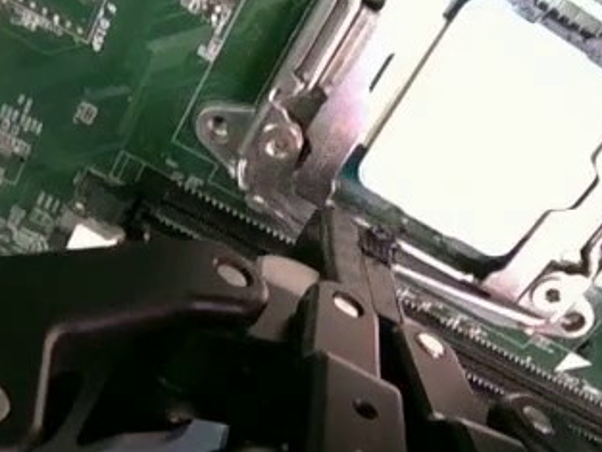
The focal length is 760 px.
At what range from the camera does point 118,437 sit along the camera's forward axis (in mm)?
100

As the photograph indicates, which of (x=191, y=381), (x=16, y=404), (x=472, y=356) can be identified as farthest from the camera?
(x=472, y=356)

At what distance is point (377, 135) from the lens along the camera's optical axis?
0.153 m

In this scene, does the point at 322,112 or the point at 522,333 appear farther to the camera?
the point at 522,333

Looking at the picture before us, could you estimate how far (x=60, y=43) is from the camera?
156 mm

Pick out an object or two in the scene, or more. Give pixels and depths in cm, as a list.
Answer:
- windowed metal cpu cover [318, 81]: 15.1 cm
- green motherboard [20, 14]: 15.4 cm

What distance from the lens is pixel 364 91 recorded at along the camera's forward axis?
150 millimetres

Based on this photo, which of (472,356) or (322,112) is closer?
(322,112)

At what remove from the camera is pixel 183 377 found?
0.103m

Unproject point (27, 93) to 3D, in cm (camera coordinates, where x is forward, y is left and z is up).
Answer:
(16.0, 5.7, 2.8)

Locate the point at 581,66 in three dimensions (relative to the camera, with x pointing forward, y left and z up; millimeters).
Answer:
(146, -52, 30)

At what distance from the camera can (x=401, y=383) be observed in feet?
0.374

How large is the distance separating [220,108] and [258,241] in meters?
0.031

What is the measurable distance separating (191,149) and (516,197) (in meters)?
0.069

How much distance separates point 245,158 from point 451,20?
0.159 feet

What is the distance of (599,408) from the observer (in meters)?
0.188

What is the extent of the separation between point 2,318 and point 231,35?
0.090 meters

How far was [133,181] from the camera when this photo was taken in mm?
168
